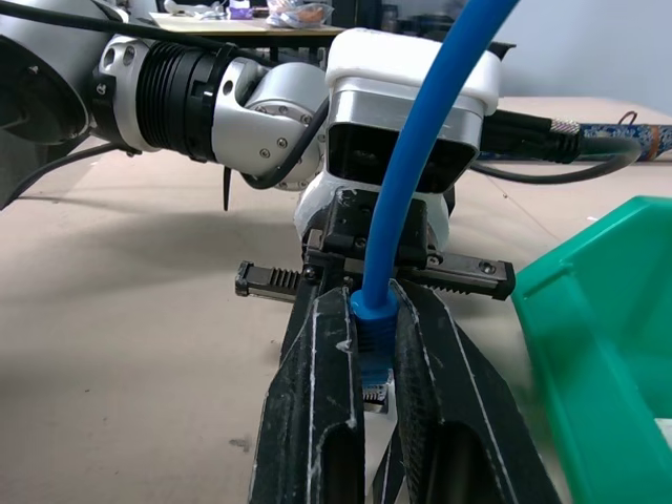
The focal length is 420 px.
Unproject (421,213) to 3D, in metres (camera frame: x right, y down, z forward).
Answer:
(0.033, -0.014, 0.149)

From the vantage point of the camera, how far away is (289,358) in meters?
0.071

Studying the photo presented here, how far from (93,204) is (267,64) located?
0.573 ft

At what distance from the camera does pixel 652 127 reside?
0.417 metres

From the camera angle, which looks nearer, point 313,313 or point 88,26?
point 313,313

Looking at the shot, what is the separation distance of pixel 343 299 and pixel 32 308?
0.197 metres

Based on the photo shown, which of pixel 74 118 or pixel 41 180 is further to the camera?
pixel 41 180

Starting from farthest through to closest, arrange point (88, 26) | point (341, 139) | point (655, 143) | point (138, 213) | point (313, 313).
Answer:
point (655, 143)
point (138, 213)
point (88, 26)
point (341, 139)
point (313, 313)

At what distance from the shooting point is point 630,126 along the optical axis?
41.9 centimetres

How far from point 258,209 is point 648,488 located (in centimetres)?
24.8

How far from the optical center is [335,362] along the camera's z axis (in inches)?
2.63

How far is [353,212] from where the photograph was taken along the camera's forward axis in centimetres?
14.7

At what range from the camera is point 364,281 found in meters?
0.084

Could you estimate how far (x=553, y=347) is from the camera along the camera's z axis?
0.522ft

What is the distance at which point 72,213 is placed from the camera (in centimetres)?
28.7

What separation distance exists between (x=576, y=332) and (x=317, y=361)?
12.7cm

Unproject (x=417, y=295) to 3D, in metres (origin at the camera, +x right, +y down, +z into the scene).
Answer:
(0.017, 0.009, 0.083)

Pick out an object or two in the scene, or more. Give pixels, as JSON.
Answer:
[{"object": "blue cable", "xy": [420, 137]}]
